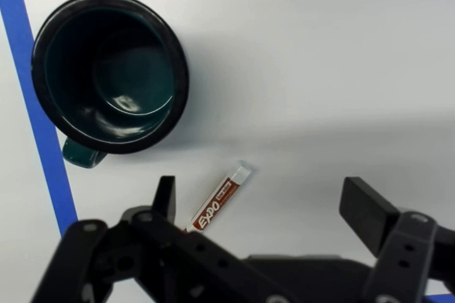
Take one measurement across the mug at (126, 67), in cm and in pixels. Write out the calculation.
Real size ≈ 10.1 cm
Endpoints: (38, 98), (182, 48)
Size in pixels = sqrt((182 - 38)^2 + (98 - 48)^2) = 152 px
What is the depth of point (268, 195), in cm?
32.1
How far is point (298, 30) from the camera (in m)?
0.272
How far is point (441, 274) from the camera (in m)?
0.115
